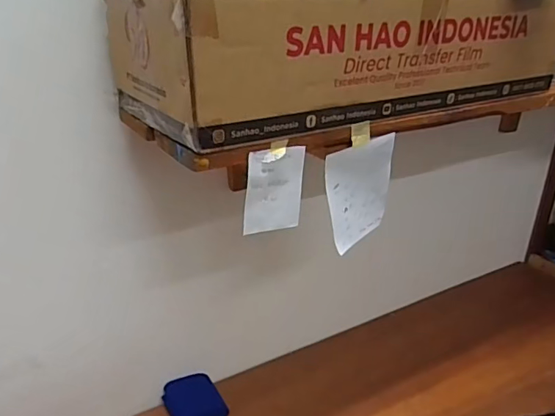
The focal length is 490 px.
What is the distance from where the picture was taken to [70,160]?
0.795m

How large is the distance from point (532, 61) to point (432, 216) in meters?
0.831

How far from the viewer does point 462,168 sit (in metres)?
1.519

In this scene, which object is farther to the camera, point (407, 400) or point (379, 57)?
point (407, 400)

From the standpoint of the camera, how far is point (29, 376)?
87.8 centimetres

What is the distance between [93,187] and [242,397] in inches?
22.03

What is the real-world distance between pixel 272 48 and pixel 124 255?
0.559m

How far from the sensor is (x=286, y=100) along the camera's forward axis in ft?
1.848

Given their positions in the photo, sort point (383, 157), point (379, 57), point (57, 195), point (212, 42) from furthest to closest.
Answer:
point (57, 195)
point (383, 157)
point (379, 57)
point (212, 42)

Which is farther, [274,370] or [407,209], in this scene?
[407,209]

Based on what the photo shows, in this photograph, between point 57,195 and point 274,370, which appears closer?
point 57,195

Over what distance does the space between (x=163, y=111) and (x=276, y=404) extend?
0.731 meters

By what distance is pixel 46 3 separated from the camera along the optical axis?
2.188 ft

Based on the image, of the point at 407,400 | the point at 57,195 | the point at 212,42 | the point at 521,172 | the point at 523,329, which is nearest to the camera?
the point at 212,42

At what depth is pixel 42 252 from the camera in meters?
0.817

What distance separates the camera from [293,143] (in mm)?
593

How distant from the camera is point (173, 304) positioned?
3.362 feet

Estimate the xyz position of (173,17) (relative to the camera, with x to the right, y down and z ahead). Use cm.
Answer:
(-10.2, -18.5, 49.0)

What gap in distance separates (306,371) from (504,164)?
890 millimetres

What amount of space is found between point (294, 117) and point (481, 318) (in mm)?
1041

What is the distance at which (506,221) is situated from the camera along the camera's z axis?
158.8 cm

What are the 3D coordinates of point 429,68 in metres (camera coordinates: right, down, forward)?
(0.201, -0.183, 0.666)

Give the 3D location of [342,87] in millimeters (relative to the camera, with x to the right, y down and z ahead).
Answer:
(77, -143, 599)
